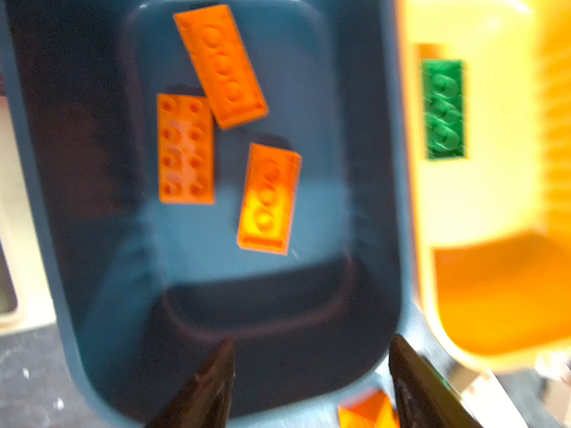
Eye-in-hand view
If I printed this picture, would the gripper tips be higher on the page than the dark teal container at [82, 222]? no
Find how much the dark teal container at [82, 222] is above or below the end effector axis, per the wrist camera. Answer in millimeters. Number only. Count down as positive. -32
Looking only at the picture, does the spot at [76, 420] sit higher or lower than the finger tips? lower
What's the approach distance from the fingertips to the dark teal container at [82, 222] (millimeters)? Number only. 39
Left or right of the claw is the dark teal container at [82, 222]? left
